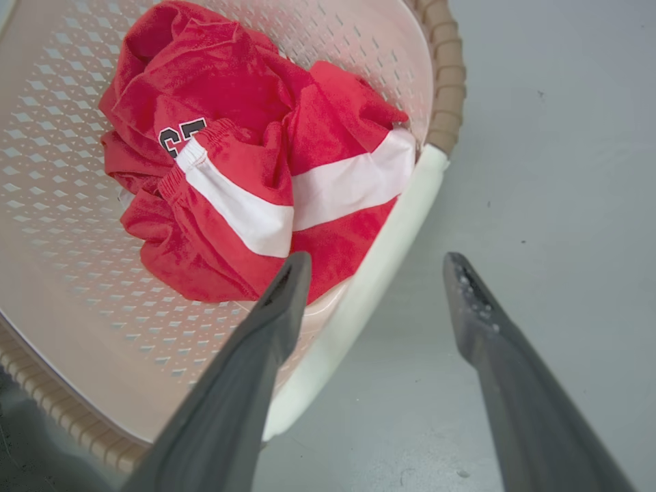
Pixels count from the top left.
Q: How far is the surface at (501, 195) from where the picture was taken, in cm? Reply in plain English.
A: The camera is separated from the surface at (501, 195) by 26.2 cm.
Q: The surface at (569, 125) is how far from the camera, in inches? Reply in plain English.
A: In camera coordinates, the surface at (569, 125) has a depth of 9.8 in.
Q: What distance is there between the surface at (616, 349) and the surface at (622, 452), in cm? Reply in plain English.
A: The estimated distance from the surface at (622, 452) to the surface at (616, 349) is 7.8 cm.
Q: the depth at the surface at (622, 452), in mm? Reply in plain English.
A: Relative to the camera, the surface at (622, 452) sits at a depth of 222 mm.
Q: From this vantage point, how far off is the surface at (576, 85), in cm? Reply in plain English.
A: Measured from the camera, the surface at (576, 85) is 24.8 cm away.
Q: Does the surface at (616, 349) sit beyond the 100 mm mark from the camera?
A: Yes
